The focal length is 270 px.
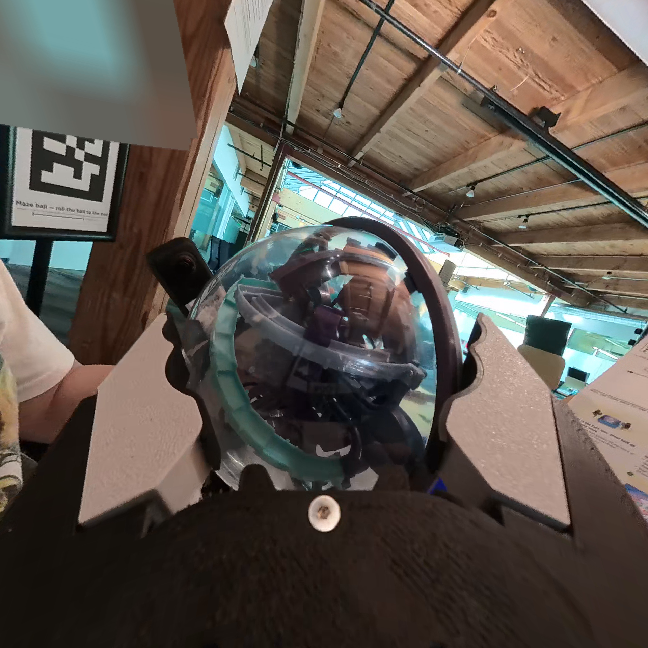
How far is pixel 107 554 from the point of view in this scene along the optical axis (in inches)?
1.87

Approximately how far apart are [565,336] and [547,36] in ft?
7.870

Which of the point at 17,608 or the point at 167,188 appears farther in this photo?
the point at 167,188

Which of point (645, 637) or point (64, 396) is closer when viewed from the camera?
point (645, 637)

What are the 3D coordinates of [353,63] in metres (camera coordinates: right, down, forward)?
(0.345, -3.042, 3.181)

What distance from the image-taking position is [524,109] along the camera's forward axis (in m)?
2.841

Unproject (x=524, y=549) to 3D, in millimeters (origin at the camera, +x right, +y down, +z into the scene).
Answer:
(36, 40, 49)

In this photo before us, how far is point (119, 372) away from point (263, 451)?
5.9 cm

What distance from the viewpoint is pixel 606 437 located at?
1.645ft

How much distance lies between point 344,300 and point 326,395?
41 millimetres

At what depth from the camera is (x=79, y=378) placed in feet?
1.133

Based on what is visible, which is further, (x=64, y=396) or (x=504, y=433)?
(x=64, y=396)

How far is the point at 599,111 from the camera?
7.442 feet

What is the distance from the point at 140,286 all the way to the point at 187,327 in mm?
787

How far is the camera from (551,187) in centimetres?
385.9

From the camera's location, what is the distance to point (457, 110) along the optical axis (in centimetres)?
321.9

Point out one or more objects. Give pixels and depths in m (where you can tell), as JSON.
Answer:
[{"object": "framed black-and-white marker sign", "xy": [63, 182], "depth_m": 0.533}, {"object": "dark ring", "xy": [438, 315]}]

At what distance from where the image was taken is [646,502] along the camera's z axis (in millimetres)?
412
